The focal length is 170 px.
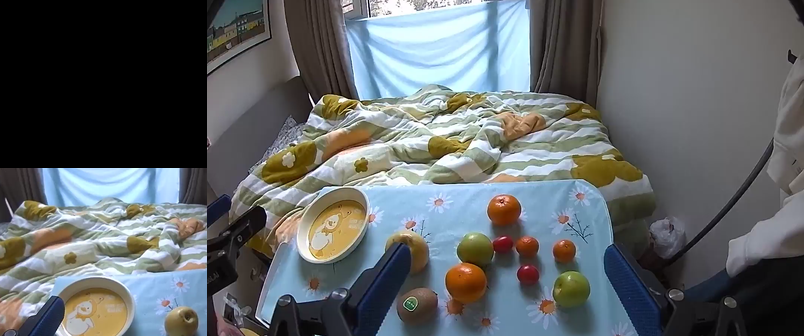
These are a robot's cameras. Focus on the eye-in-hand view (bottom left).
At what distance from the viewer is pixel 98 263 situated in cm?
81.8

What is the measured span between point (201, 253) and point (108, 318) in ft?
2.11

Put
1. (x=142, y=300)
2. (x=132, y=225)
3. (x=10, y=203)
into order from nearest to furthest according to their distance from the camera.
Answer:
(x=142, y=300) → (x=132, y=225) → (x=10, y=203)

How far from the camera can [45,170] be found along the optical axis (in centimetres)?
144.4

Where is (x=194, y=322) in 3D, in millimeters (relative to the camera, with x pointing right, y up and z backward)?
(167, -137, -271)

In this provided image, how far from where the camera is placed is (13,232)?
1.02 metres

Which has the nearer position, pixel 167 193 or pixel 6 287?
pixel 6 287

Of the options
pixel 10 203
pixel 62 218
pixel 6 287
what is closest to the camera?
pixel 6 287

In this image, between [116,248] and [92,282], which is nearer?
[92,282]

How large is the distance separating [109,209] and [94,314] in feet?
3.25

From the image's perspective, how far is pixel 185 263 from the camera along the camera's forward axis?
716 mm

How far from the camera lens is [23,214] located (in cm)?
109.3

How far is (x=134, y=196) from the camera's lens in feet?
5.08

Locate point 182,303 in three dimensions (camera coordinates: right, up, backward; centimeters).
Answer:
(18.6, -12.8, -36.8)

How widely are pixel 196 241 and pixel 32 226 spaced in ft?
3.38

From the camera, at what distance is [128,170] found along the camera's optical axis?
1.43m

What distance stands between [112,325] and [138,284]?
0.477 ft

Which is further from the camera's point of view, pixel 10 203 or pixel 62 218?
pixel 10 203

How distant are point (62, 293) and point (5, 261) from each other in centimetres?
62.1

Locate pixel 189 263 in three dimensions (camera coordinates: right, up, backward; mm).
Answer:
(380, -54, -692)

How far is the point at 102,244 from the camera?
0.89 m

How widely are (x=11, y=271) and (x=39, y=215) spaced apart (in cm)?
43.0

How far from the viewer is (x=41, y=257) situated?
0.85m
